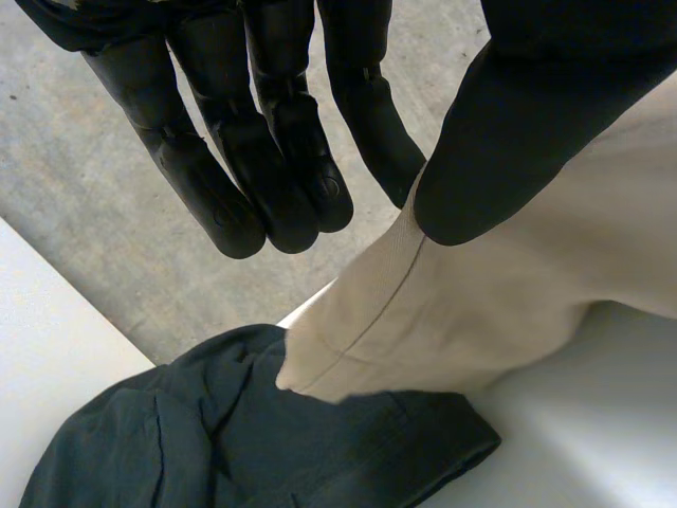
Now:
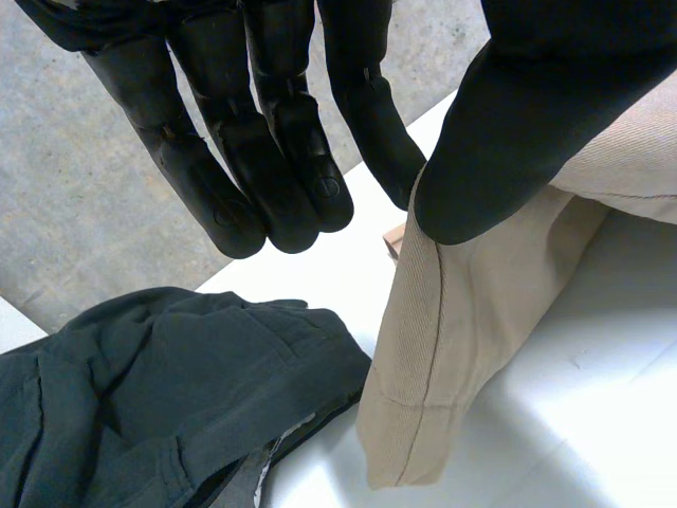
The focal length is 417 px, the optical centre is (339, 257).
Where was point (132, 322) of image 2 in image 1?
[234, 361]
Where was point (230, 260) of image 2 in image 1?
[314, 292]
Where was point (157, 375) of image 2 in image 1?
[261, 418]
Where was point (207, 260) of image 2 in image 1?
[293, 292]
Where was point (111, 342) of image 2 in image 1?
[216, 381]
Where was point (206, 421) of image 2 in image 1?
[321, 480]
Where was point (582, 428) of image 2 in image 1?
out of view
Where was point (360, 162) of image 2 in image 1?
hidden
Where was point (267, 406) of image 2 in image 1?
[384, 471]
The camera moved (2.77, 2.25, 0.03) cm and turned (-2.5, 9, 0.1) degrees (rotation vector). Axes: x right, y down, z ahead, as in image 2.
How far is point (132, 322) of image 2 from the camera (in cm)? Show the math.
In image 1: (234, 361)
Lens distortion: small
Corrected for the turn = (234, 361) rotated by (2.5, -9, -0.1) degrees = (163, 347)
Shift in x = 163 − 132 = 31 px
Pixels from centre = 163 − 339 = -176 px
Depth = (focal length × move right − pixels from centre × move ahead) / shift = (417 × 2.77 − (-176) × 0.03) / 31 = (1155.09 − (-5.28)) / 31 = 1160.37 / 31 = 37.4 cm
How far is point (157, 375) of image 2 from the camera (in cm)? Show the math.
In image 1: (261, 418)
Lens distortion: small
Corrected for the turn = (261, 418) rotated by (2.5, -9, -0.1) degrees = (193, 404)
Shift in x = 193 − 157 = 36 px
Pixels from centre = 193 − 339 = -146 px
Depth = (focal length × move right − pixels from centre × move ahead) / shift = (417 × 2.77 − (-146) × 0.03) / 36 = (1155.09 − (-4.38)) / 36 = 1159.47 / 36 = 32.2 cm
